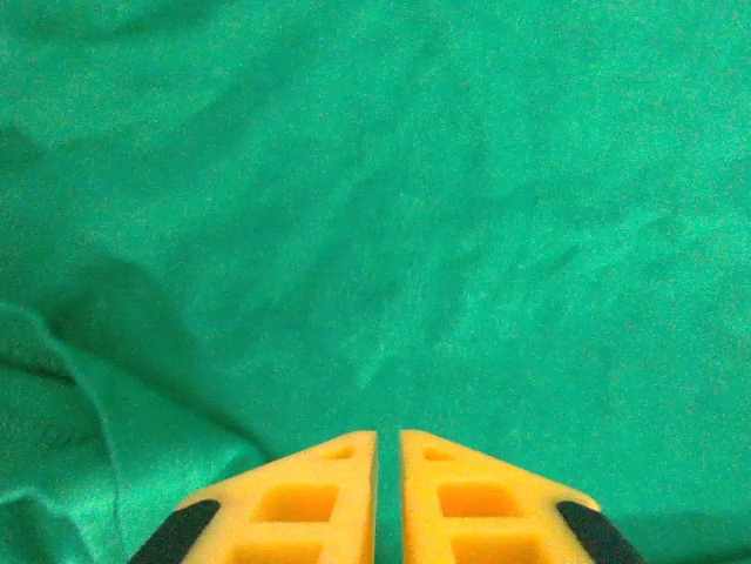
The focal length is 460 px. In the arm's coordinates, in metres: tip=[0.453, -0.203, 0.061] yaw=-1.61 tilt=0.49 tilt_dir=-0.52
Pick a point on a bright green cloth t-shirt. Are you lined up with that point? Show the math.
Bright green cloth t-shirt: at (411, 212)
Going straight down, the gripper lands at: (358, 409)
Gap right in the picture ~ 0.014 m
Gap up in the picture ~ 0.054 m
Picture right, in the arm's axes = (cos(yaw), sin(yaw)) = (cos(-1.61), sin(-1.61)) = (-0.039, -0.999)
Picture up, in the arm's axes = (-sin(yaw), cos(yaw)) = (0.999, -0.039)
Move = gap right * picture right + gap up * picture up = 0.014 * (-0.039, -0.999) + 0.054 * (0.999, -0.039) = (0.053, -0.016) m
New position = tip + move = (0.453, -0.203) + (0.053, -0.016) = (0.506, -0.219) m
Length of the move = sqrt(0.053**2 + (-0.016)**2) = 0.055 m
Lined up (within 0.02 m)? 0.055 >= 0.02, so no
